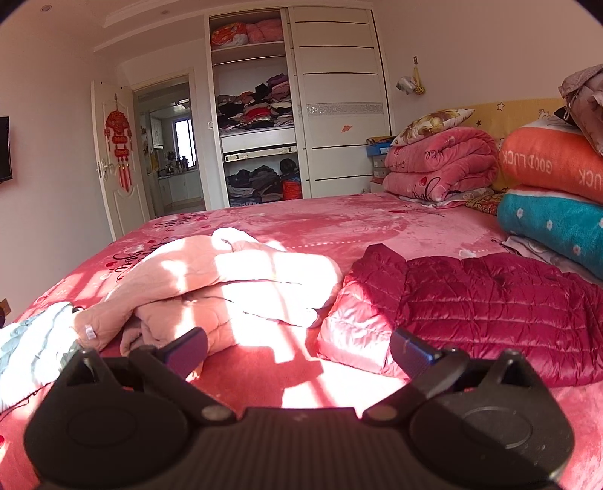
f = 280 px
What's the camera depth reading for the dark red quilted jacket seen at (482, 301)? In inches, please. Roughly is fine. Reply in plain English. The dark red quilted jacket seen at (482, 301) has a depth from the camera of 12 in.
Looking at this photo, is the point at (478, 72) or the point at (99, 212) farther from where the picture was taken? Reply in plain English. Looking at the point at (478, 72) and the point at (99, 212), the one further back is the point at (99, 212).
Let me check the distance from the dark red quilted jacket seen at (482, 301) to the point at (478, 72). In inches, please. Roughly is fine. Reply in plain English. The distance from the dark red quilted jacket seen at (482, 301) to the point at (478, 72) is 65 in.
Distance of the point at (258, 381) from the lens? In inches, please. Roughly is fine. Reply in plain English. Relative to the camera, the point at (258, 381) sits at a depth of 13 in.
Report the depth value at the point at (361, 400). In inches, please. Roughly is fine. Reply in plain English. The picture puts the point at (361, 400) at a depth of 11 in.
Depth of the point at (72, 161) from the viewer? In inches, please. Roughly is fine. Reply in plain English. Seen from the camera, the point at (72, 161) lies at a depth of 61 in.
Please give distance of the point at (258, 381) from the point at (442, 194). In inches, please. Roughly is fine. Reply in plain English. The 3D distance between the point at (258, 381) and the point at (442, 194) comes to 43 in.
